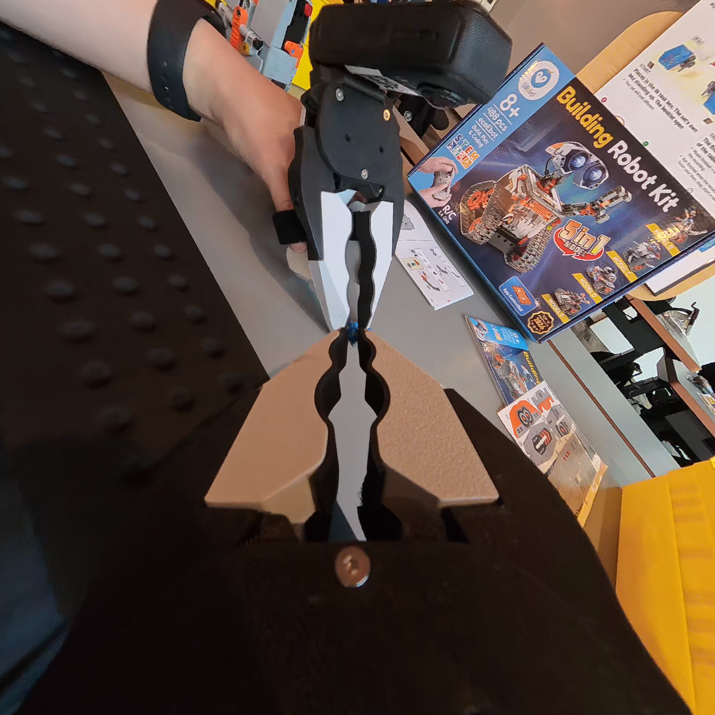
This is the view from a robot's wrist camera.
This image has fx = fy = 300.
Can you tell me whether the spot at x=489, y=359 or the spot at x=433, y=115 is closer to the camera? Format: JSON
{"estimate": "spot at x=489, y=359"}

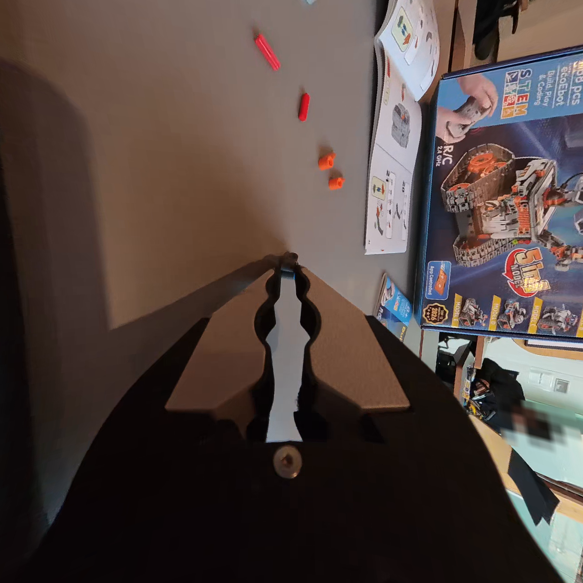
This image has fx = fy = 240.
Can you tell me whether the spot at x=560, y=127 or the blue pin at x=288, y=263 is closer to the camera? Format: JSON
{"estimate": "blue pin at x=288, y=263"}

